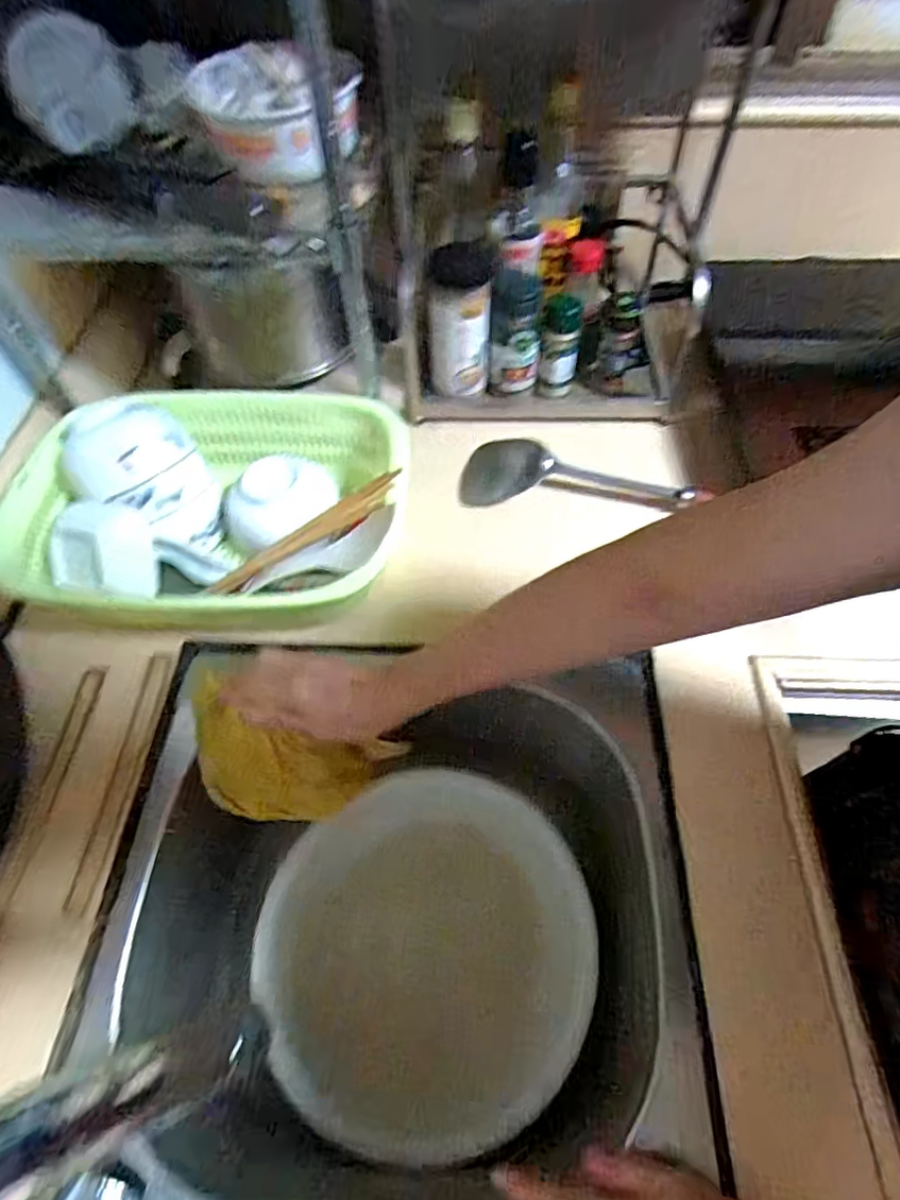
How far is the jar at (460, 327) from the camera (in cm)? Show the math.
Edges: (462, 240), (453, 399)
Actual size ~ 17.5 cm
Size in pixels = sqrt((462 - 453)**2 + (399 - 240)**2) = 159 px
Focal length ~ 600 px
Distance = focal length * actual size / size in pixels = 600 * 17.5 / 159 = 66.0 cm
